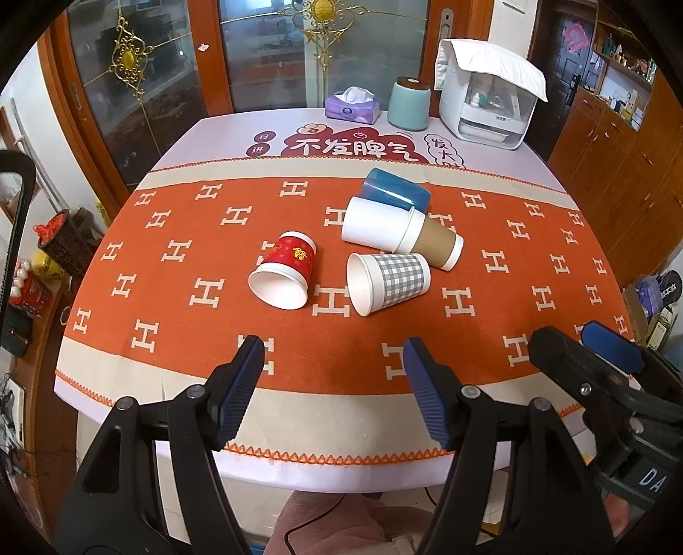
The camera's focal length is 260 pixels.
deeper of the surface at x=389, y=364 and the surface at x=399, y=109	The surface at x=399, y=109
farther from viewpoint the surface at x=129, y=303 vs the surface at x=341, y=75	The surface at x=341, y=75
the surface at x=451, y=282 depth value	36.3 centimetres
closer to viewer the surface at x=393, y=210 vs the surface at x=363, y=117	The surface at x=393, y=210
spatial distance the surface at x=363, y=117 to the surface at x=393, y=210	44.1 centimetres
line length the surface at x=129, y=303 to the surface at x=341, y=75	84.9 centimetres
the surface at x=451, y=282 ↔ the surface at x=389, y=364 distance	15.8 centimetres
